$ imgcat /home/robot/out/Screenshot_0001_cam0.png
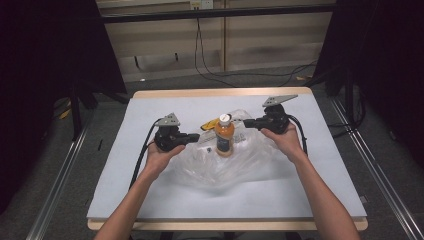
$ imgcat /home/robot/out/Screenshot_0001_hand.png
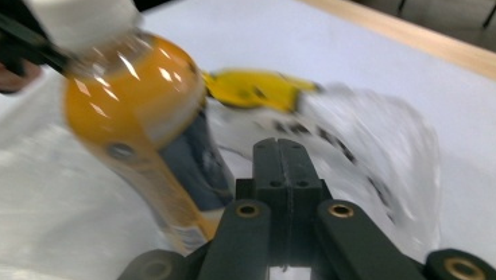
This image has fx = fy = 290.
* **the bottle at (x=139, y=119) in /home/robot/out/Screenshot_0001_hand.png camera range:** 10.7 cm
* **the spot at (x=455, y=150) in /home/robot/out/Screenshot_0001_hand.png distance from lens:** 21.7 cm
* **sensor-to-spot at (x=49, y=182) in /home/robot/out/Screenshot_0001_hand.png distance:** 26.8 cm
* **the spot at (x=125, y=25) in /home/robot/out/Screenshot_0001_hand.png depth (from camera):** 10.2 cm
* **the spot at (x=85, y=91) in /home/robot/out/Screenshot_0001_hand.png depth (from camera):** 10.5 cm
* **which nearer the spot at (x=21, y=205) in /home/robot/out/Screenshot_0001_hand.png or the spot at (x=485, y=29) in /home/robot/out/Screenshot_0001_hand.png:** the spot at (x=21, y=205) in /home/robot/out/Screenshot_0001_hand.png
